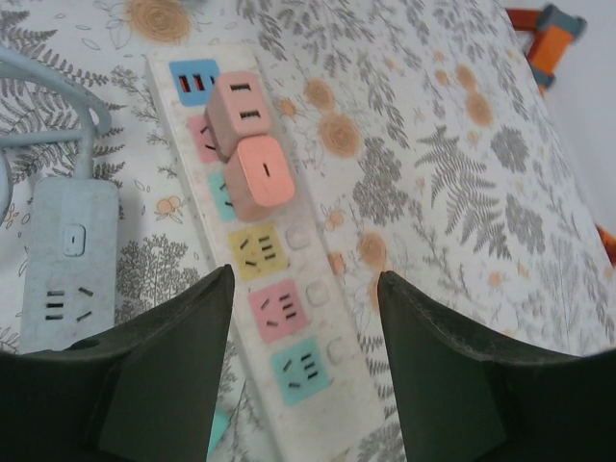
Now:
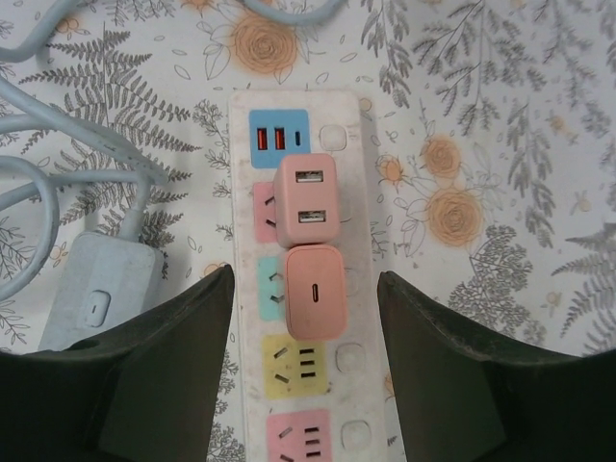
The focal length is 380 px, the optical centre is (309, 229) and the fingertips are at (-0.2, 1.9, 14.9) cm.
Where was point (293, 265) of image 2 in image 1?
[244, 152]
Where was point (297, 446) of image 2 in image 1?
[277, 311]
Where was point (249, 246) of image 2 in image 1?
[197, 167]
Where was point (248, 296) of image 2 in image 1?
[207, 206]
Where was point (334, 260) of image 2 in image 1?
[274, 145]
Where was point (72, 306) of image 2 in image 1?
[50, 243]
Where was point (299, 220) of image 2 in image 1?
[242, 119]
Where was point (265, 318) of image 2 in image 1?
[225, 219]
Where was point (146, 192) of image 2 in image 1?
[92, 140]
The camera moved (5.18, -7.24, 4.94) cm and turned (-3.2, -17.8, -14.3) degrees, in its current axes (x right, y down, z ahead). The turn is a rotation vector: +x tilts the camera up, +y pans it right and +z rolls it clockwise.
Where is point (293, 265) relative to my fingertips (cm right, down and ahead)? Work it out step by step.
In image 1: (244, 152)
Lens distortion: small
With the camera's turn undone = (244, 152) rotated by (3.2, 17.8, 14.3) degrees = (386, 130)
Parallax in y = 130 - 265 = -135 px
Pixels from centre = 130 - 229 = -99 px
Depth = (focal length × move down - pixels from centre × move ahead) / parallax = (380 × (-7.24) - (-99) × 4.94) / (-135) = (-2751.2 - (-489.06)) / (-135) = -2262.14 / (-135) = 16.8 cm
Right of the camera = (x - centre x) × depth / focal length = (293 - 309) × 16.8 / 380 = -0.7 cm
Down from the camera = (y - centre y) × depth / focal length = (265 - 229) × 16.8 / 380 = 1.6 cm
Offset = (right, down, depth) - fingertips = (-0.7, 1.6, 16.8) - (-0.2, 1.9, 14.9) = (-0.5, -0.3, 1.9) cm
Is that point where the fingertips would close? maybe
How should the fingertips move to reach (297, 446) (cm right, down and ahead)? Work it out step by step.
In image 1: (277, 311)
Lens distortion: small
With the camera's turn undone = (277, 311) rotated by (3.2, 17.8, 14.3) degrees = (378, 294)
Parallax in y = 294 - 446 = -152 px
Pixels from centre = 294 - 229 = 65 px
Depth = (focal length × move down - pixels from centre × move ahead) / parallax = (380 × (-7.24) - 65 × 4.94) / (-152) = (-2751.2 - 321.1) / (-152) = -3072.3 / (-152) = 20.2 cm
Right of the camera = (x - centre x) × depth / focal length = (297 - 309) × 20.2 / 380 = -0.6 cm
Down from the camera = (y - centre y) × depth / focal length = (446 - 229) × 20.2 / 380 = 11.5 cm
Offset = (right, down, depth) - fingertips = (-0.6, 11.5, 20.2) - (-0.2, 1.9, 14.9) = (-0.4, 9.6, 5.3) cm
Is that point where the fingertips would close? no
